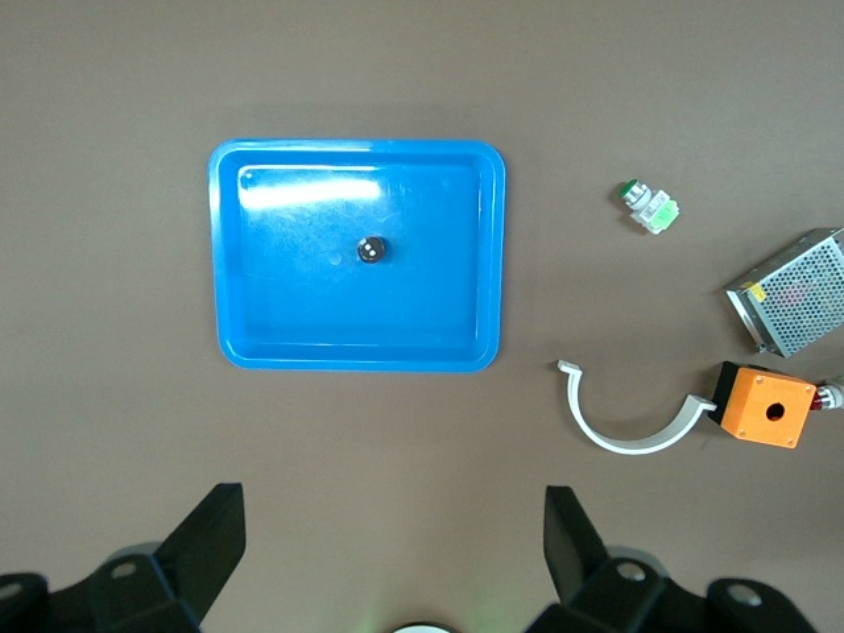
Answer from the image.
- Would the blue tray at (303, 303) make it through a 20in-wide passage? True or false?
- true
